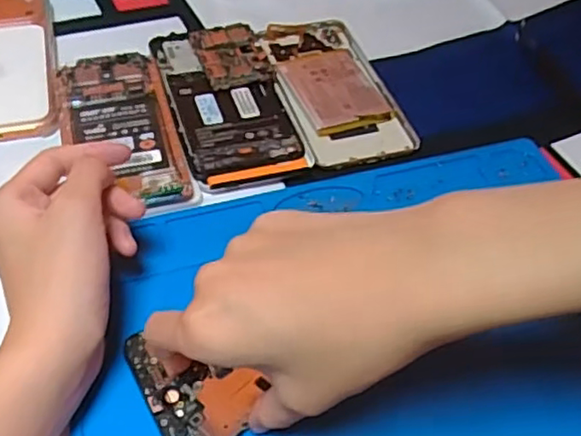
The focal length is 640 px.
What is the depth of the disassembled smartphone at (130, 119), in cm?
41.2
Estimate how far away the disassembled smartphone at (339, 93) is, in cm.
45.8
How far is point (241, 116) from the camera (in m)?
0.428
